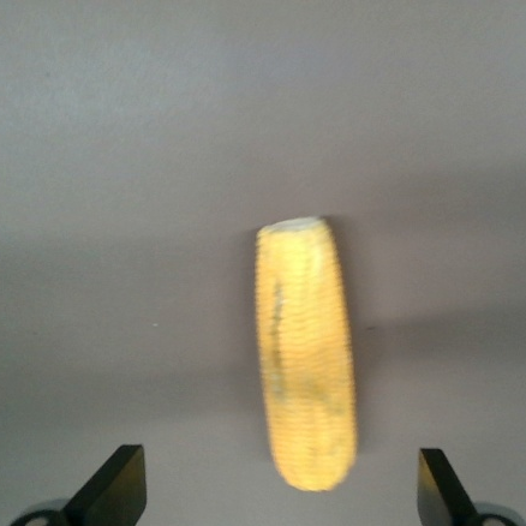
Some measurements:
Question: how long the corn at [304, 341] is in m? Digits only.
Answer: 0.151

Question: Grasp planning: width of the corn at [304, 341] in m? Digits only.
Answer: 0.048

